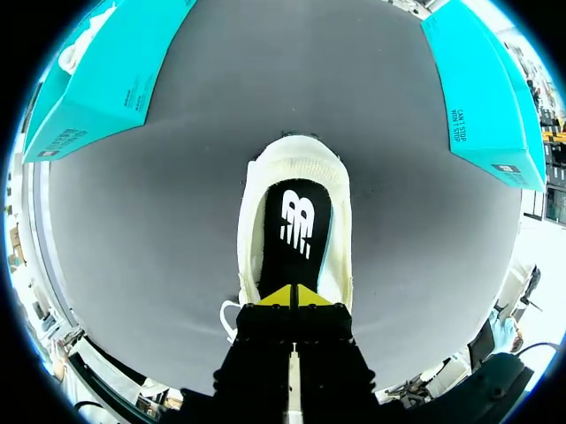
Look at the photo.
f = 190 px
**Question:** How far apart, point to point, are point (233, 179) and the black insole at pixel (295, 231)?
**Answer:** about 8.5 centimetres

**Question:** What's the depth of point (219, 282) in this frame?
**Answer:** about 20.6 centimetres

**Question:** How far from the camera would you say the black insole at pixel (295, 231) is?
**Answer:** about 16.0 centimetres

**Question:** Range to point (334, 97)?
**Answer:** about 17.3 centimetres

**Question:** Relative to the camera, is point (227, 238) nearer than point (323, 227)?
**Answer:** nope

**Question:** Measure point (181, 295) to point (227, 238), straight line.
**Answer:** about 11.9 centimetres

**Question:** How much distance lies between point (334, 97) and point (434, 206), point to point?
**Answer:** about 19.9 centimetres

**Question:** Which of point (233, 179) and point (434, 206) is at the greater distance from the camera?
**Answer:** point (434, 206)

